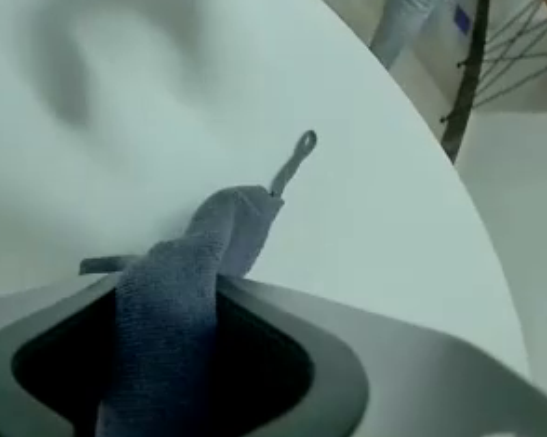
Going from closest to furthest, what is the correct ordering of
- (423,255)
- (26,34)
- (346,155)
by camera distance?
(26,34) → (346,155) → (423,255)

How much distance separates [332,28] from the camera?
0.17m

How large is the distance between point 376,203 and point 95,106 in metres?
0.19

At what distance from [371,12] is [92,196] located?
1.47 m

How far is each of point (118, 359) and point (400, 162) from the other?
0.20 meters

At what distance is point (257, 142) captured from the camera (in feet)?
0.52

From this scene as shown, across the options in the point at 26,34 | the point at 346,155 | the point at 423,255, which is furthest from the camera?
the point at 423,255

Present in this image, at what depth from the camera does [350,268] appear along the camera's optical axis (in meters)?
0.20

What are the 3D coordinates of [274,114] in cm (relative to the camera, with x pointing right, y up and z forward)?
(0.3, 6.0, 16.0)

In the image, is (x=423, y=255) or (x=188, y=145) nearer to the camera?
(x=188, y=145)

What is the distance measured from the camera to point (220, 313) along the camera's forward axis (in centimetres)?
10.2

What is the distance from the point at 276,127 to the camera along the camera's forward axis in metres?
0.16

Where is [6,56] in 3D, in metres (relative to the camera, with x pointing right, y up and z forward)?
(-0.143, 0.084, 0.089)

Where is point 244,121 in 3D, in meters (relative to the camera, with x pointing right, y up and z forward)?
(-0.015, 0.054, 0.153)

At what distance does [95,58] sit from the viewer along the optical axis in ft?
0.37

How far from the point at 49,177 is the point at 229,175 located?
99 millimetres

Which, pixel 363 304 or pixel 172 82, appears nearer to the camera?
pixel 172 82

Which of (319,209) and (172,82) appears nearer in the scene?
(172,82)

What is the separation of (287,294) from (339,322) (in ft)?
0.08

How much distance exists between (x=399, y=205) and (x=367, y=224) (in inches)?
1.24

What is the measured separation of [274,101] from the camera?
0.16 m

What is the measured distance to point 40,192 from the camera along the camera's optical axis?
11.2 centimetres

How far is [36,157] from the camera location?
108mm
